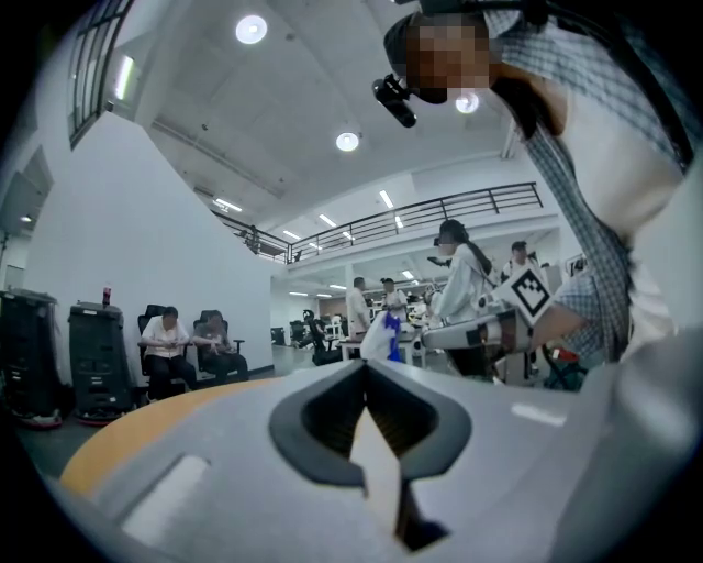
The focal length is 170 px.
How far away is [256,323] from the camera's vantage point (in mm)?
2420

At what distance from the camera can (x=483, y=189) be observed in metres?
2.649

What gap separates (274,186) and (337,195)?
2.194 metres

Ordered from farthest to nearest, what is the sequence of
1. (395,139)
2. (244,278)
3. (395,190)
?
(395,190) > (395,139) > (244,278)

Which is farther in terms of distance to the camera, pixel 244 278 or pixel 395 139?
pixel 395 139

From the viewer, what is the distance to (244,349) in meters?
2.104

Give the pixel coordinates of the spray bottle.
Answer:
(385, 337)

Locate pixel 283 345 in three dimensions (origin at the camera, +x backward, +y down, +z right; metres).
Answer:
(-4.423, 1.880, -2.059)

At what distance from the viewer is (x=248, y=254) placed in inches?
99.72

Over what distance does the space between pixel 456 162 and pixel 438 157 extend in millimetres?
429

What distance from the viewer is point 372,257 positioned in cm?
353.8

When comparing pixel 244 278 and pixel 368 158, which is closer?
pixel 244 278

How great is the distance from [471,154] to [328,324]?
6.369 m

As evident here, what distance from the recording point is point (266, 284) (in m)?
2.812

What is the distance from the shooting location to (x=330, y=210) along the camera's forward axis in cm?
536.4

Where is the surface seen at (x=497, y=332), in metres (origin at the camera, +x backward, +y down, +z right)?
(-0.196, 0.076, 0.212)

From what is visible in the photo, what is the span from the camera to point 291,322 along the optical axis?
493.6 centimetres

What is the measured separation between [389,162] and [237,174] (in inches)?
165.98
